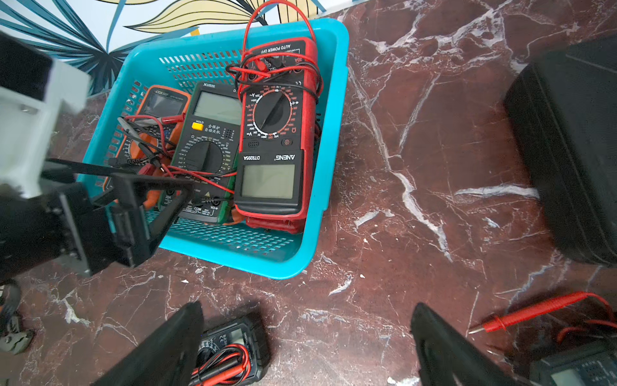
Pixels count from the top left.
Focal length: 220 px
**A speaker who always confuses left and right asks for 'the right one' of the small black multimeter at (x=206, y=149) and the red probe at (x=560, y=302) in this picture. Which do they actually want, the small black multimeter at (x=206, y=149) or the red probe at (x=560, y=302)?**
the small black multimeter

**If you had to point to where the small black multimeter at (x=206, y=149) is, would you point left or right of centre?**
left

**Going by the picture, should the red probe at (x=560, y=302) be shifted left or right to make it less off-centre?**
left

